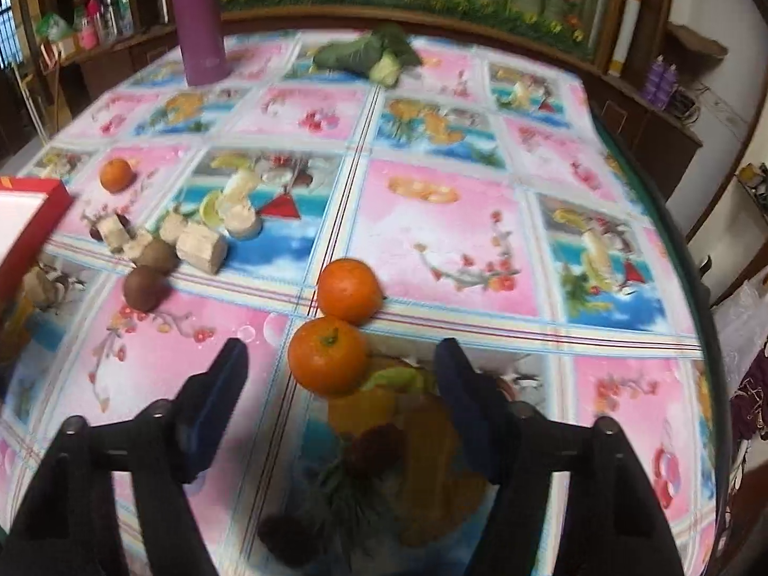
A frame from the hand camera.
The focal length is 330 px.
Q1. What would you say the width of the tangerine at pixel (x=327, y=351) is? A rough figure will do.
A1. The tangerine at pixel (x=327, y=351) measures 3 centimeters across.

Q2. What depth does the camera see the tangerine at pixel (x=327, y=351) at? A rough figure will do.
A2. The depth at the tangerine at pixel (x=327, y=351) is 13 centimeters.

